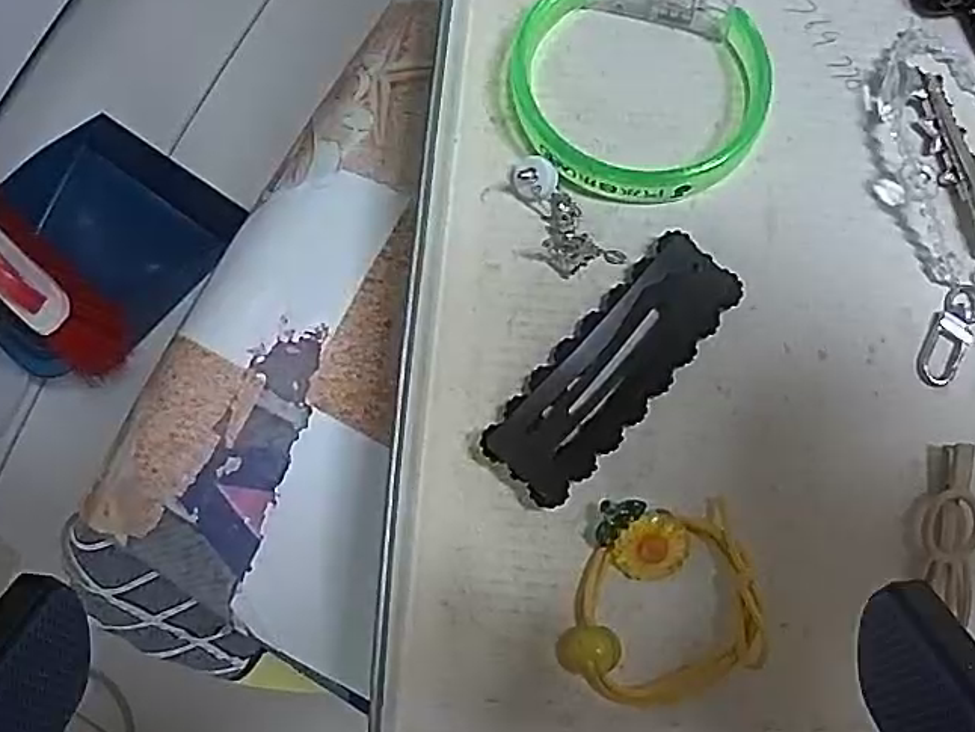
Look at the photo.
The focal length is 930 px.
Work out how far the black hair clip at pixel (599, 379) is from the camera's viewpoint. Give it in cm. 24.5 cm
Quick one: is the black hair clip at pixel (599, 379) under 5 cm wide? yes
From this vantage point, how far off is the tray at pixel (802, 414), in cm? 24.4 cm
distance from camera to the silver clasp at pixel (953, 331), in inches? 9.7 in
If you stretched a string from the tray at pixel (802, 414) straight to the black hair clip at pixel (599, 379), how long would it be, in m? 0.058 m
